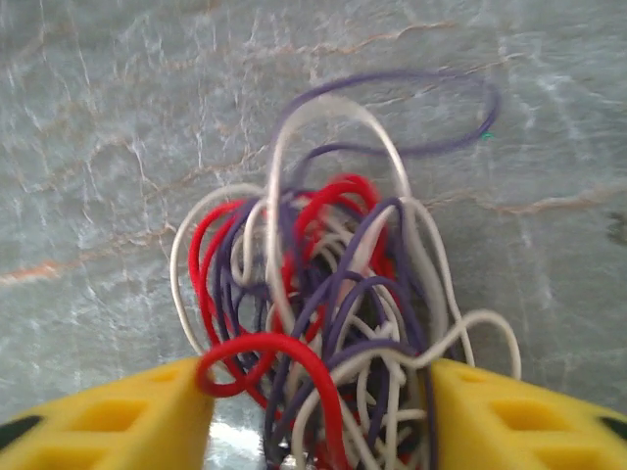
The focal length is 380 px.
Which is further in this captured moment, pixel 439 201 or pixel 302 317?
pixel 439 201

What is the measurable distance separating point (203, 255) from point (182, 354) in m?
0.033

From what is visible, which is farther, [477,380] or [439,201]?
[439,201]

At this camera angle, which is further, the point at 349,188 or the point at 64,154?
the point at 64,154

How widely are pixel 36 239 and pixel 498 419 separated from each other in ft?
0.530

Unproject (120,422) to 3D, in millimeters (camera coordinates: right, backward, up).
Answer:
(-38, -73, -37)

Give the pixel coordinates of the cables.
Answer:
(333, 313)

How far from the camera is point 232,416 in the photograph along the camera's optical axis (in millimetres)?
116

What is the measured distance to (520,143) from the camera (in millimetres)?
100

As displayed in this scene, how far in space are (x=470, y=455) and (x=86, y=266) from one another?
0.133 metres

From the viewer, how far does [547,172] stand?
0.319ft

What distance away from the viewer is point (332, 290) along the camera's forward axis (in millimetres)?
83

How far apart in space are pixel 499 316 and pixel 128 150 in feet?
0.427

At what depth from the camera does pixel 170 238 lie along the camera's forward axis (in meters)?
0.127

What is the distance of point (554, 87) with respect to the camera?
99mm

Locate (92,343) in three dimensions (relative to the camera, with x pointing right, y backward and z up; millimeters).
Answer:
(-79, -132, -39)

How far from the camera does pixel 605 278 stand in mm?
92

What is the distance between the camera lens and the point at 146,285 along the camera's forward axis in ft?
0.421
